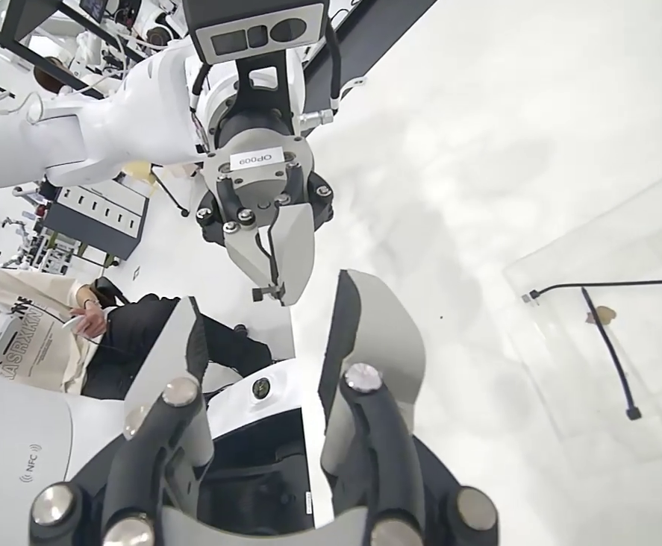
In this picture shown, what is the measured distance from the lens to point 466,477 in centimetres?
22.7

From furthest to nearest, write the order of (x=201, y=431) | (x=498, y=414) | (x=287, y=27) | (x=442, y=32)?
1. (x=442, y=32)
2. (x=498, y=414)
3. (x=287, y=27)
4. (x=201, y=431)

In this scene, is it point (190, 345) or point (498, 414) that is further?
point (498, 414)

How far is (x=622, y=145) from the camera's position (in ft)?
0.800

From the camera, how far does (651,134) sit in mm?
235

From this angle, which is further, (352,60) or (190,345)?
(352,60)

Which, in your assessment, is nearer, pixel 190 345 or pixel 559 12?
pixel 190 345

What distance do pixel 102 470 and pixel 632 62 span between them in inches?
14.53

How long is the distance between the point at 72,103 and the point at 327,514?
18.49 inches

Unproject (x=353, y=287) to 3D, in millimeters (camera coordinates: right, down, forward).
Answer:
(6, 6, 105)

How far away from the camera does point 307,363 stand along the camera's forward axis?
35.6 centimetres

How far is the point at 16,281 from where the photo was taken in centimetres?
91.9

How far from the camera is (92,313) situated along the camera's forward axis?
0.953 m

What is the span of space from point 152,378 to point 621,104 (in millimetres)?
324

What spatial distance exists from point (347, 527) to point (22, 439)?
1.346 feet

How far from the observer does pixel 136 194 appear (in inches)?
126.86

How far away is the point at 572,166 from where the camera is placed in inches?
10.28

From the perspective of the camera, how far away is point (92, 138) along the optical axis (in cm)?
35.3

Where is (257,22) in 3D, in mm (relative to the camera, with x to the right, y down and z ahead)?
(-33, -113, 159)

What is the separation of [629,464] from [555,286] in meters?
0.101

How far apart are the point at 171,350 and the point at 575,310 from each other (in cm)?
23.0

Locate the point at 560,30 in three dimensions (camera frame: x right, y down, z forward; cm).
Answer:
(18.8, -19.7, 30.7)

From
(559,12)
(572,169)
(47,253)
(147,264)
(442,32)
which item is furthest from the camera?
(47,253)
